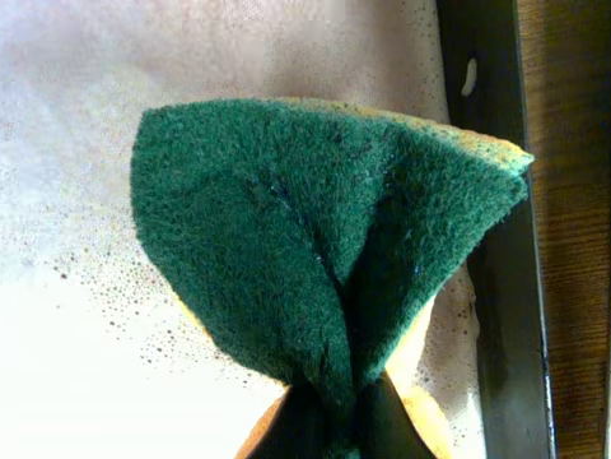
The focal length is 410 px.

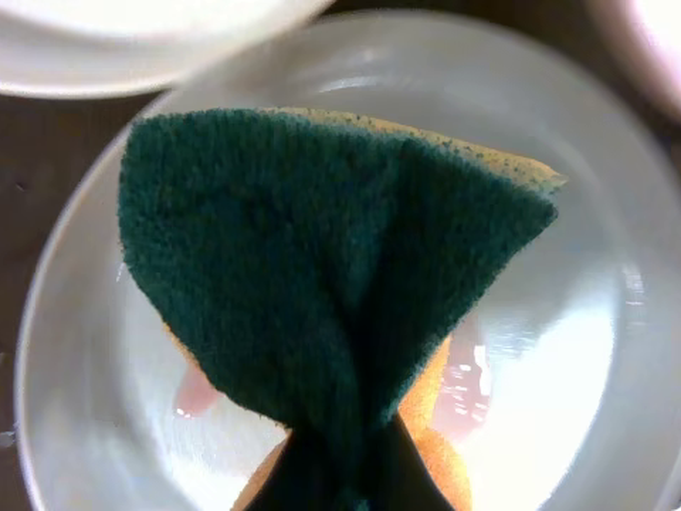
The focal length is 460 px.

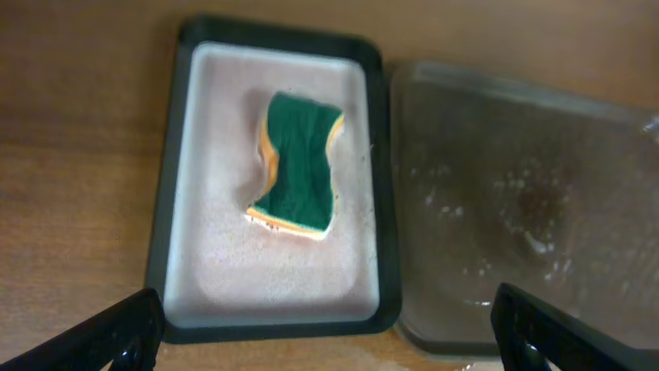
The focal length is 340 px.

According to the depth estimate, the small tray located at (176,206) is 11 inches from the camera.
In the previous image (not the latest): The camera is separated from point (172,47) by 5 inches.
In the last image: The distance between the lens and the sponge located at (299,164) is 11 inches.
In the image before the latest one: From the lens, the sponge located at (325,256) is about 3 inches away.
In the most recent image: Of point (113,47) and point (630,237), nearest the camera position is point (113,47).
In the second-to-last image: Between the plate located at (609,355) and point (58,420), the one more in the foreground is point (58,420).
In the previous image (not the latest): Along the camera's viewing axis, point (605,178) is 6 inches out.
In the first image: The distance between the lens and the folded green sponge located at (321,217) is 3 inches.
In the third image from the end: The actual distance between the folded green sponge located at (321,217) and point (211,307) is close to 1 inch.
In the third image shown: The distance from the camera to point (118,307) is 3 inches.
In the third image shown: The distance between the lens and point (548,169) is 15 inches.
